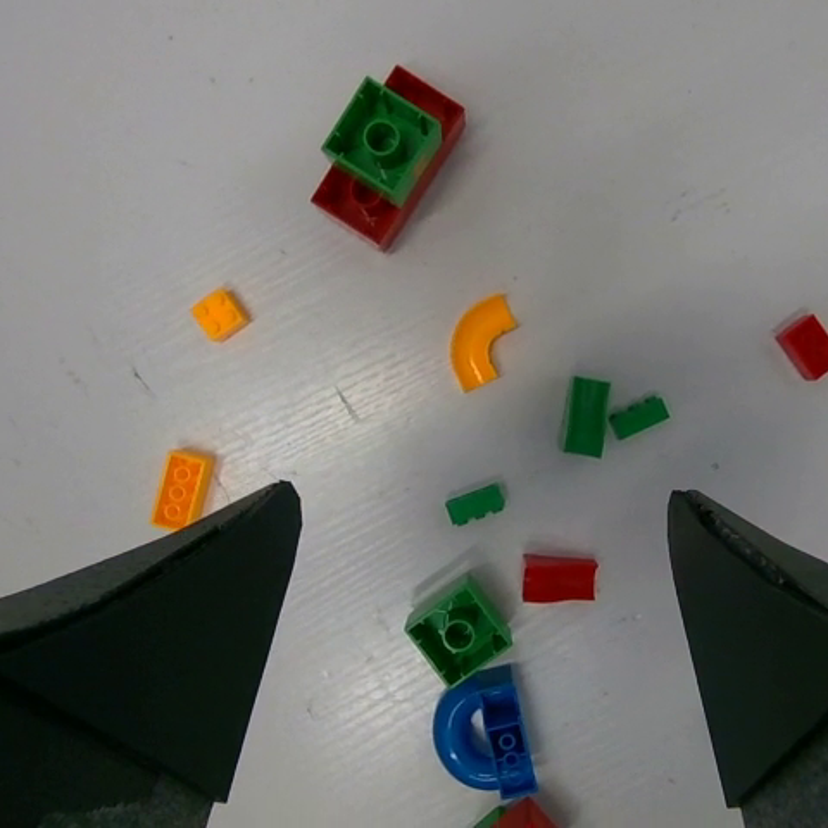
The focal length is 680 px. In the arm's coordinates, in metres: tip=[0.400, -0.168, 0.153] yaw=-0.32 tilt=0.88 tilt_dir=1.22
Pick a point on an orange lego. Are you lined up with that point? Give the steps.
Orange lego: at (187, 478)
Going straight down, the gripper lands at: (484, 460)
Error right in the picture: about -0.123 m
Error up in the picture: about -0.008 m
Picture right, in the arm's axes = (cos(yaw), sin(yaw)) = (cos(-0.32), sin(-0.32)) = (0.949, -0.315)
Picture up, in the arm's axes = (-sin(yaw), cos(yaw)) = (0.315, 0.949)
Move = error right * picture right + error up * picture up = -0.123 * (0.949, -0.315) + (-0.008) * (0.315, 0.949) = (-0.119, 0.031) m
Target = tip + move = (0.400, -0.168) + (-0.119, 0.031) = (0.281, -0.137) m
Distance to move = sqrt((-0.119)^2 + 0.031^2) = 0.123 m
Lined up (within 0.02 m)? 0.123 >= 0.02, so no
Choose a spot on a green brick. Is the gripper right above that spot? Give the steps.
Green brick: at (382, 138)
Going straight down, the gripper lands at: (484, 460)
Error right in the picture: about -0.040 m
Error up in the picture: about 0.123 m
Picture right, in the arm's axes = (cos(yaw), sin(yaw)) = (cos(-0.32), sin(-0.32)) = (0.949, -0.315)
Picture up, in the arm's axes = (-sin(yaw), cos(yaw)) = (0.315, 0.949)
Move = error right * picture right + error up * picture up = -0.040 * (0.949, -0.315) + 0.123 * (0.315, 0.949) = (0.001, 0.129) m
Target = tip + move = (0.400, -0.168) + (0.001, 0.129) = (0.401, -0.039) m
Distance to move = sqrt(0.001^2 + 0.129^2) = 0.129 m
Lined up (within 0.02 m)? 0.129 >= 0.02, so no
